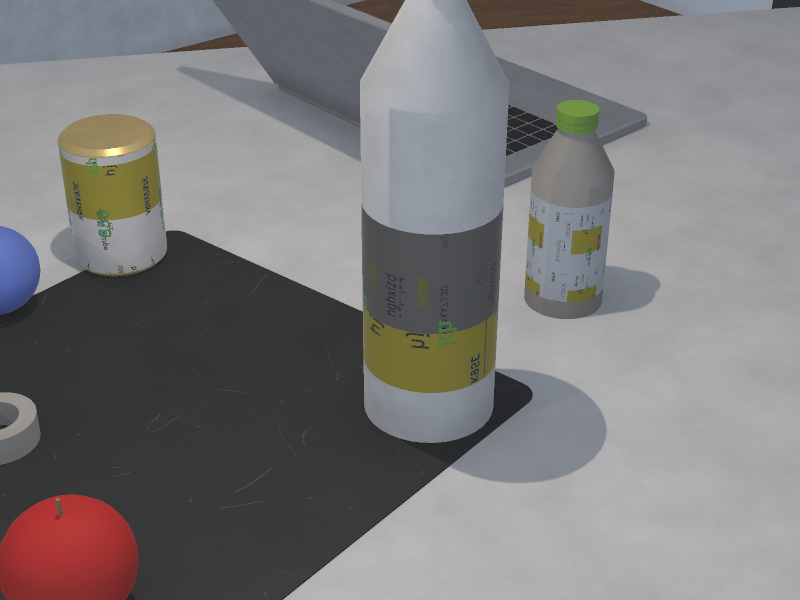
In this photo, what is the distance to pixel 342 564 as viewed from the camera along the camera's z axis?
76.1 cm

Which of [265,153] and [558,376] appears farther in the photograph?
[265,153]

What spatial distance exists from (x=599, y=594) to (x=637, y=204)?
1.598 ft

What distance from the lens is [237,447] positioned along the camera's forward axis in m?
0.852

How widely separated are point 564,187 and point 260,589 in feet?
1.200

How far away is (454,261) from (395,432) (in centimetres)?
13.7

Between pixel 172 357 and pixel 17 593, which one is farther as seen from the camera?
pixel 172 357

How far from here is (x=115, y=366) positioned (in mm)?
931

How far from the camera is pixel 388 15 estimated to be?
3989 millimetres

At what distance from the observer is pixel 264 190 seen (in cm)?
116.9

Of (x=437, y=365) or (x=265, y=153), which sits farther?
(x=265, y=153)

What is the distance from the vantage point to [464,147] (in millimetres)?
750

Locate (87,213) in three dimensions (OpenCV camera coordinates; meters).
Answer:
(-0.240, -0.066, 1.007)

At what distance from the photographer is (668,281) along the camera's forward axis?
103.6 cm

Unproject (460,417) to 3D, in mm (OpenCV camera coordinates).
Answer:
(39, 76, 852)

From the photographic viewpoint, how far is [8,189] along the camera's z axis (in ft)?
3.835

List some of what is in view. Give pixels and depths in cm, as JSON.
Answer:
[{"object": "can", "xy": [113, 194], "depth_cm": 99.6}]

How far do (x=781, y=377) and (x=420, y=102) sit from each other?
1.178 ft
